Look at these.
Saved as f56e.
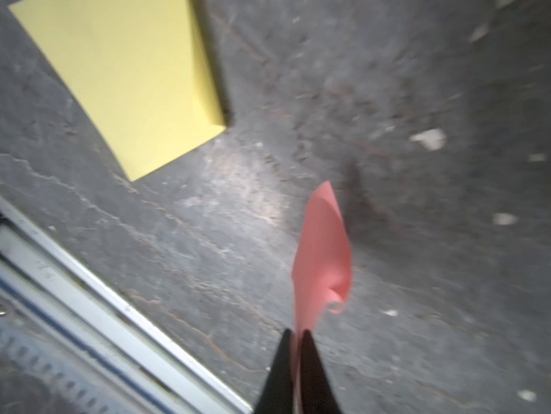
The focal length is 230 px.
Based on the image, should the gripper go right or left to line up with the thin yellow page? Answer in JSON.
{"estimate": "left"}
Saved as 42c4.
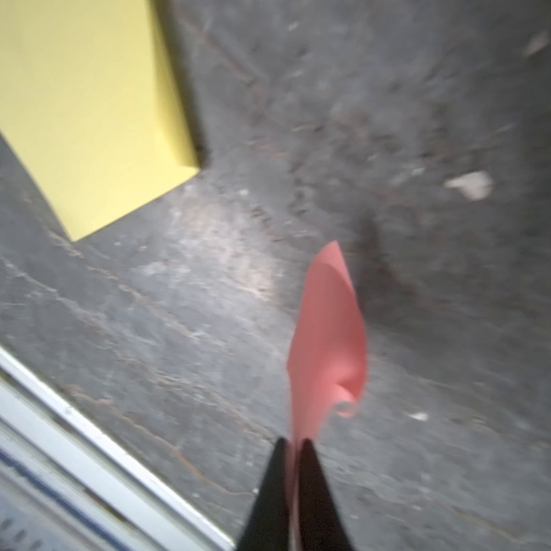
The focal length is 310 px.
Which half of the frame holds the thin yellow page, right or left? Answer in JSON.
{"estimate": "left"}
